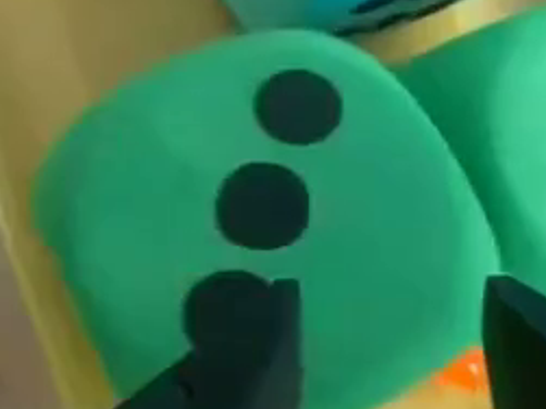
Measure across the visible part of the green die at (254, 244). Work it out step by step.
True span ≈ 7.9 cm
Edge pixels: (90, 332), (445, 143)
Apparent span = √((445 − 90)² + (332 − 143)²) = 402 px
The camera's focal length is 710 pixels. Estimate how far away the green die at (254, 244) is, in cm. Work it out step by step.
Depth = focal length × true span / apparent span = 710 × 7.9 / 402 = 14.0 cm
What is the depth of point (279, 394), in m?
0.085
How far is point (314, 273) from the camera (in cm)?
13.2
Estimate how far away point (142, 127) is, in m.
0.132
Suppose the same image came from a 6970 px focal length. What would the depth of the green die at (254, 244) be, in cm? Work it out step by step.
Depth = focal length × true span / apparent span = 6970 × 7.9 / 402 = 137.0 cm
